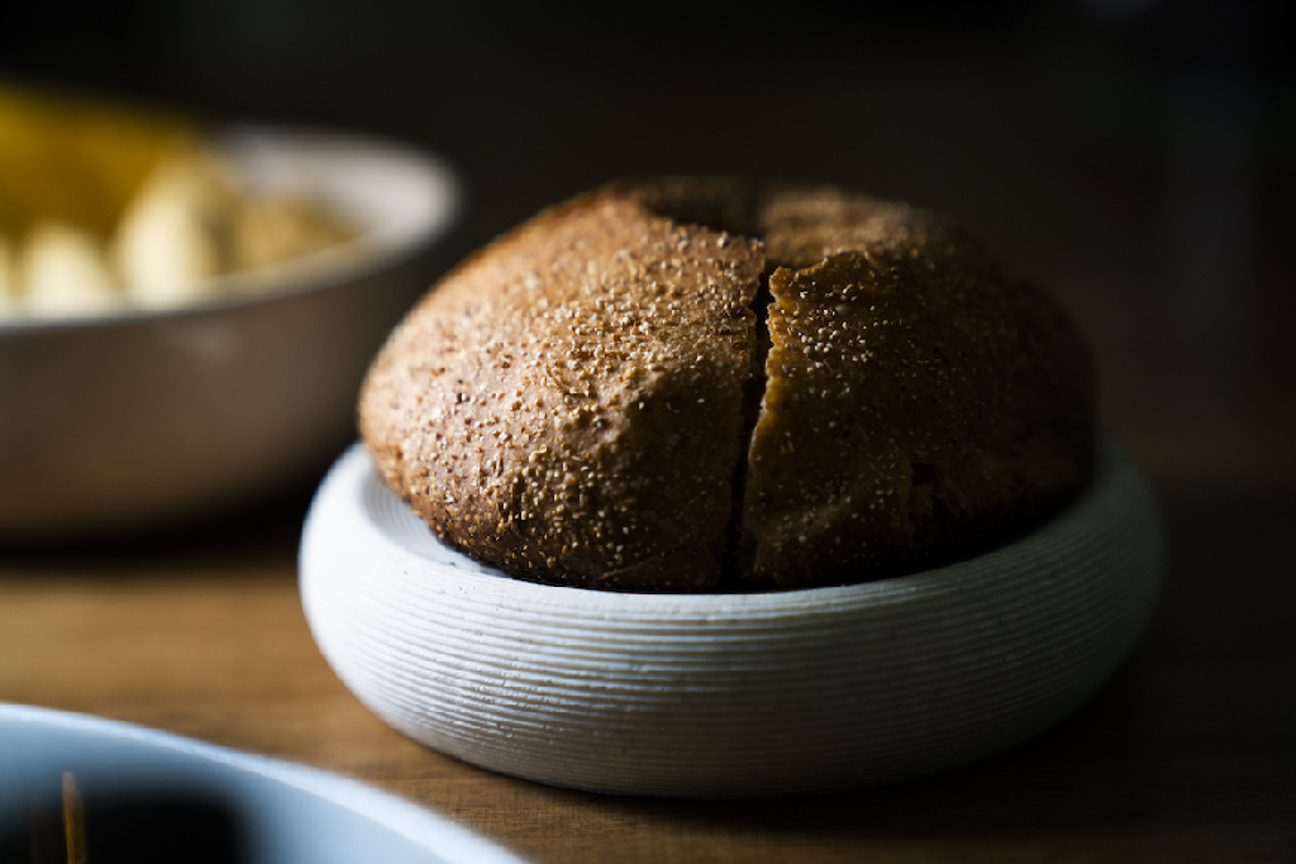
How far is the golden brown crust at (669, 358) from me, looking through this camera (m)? Around 0.291 meters.
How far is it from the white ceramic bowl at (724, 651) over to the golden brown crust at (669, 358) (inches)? Somewhere around 2.0 inches.
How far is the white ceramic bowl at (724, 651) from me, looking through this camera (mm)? It's 273 millimeters away.
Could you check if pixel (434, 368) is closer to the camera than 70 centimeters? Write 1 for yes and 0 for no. 1
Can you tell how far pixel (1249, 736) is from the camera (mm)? Around 309 millimeters.
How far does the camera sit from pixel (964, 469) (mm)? Looks like 293 millimeters.
